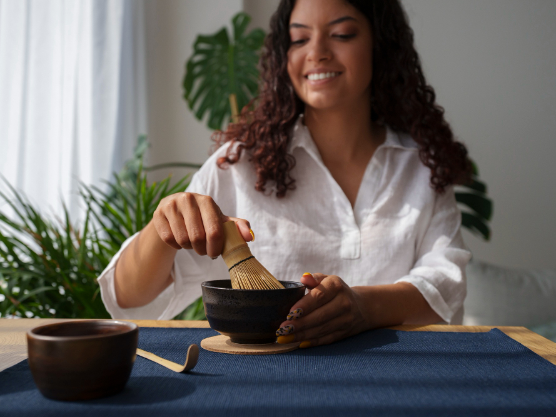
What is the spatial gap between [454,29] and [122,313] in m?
2.54

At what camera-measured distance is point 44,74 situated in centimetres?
214

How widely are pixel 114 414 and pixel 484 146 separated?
2796 millimetres

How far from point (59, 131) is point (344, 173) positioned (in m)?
1.41

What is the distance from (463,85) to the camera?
9.50ft

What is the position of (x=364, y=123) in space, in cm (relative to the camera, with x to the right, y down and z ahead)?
(24, -24, 144)

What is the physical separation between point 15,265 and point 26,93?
2.38 ft

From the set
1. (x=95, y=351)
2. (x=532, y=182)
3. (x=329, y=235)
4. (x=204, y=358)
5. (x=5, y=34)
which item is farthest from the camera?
(x=532, y=182)

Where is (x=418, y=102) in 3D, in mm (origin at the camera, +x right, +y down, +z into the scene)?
(385, -289, 1403)

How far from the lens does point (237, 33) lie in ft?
8.96

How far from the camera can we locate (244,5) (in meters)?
3.01

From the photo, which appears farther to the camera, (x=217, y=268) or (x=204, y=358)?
(x=217, y=268)

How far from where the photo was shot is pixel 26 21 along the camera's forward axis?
79.7 inches

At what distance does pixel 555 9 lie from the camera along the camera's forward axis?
2836 mm

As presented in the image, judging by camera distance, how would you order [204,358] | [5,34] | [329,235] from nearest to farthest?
[204,358]
[329,235]
[5,34]

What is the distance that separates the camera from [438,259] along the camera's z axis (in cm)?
117

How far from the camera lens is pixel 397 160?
1386 mm

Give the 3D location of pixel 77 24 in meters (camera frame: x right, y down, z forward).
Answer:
(-0.90, -0.82, 2.31)

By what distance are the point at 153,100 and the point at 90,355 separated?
2.60m

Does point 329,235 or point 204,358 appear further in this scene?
point 329,235

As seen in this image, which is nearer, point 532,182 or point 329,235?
point 329,235

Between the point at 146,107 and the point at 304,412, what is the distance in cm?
256

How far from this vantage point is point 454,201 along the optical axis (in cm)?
137
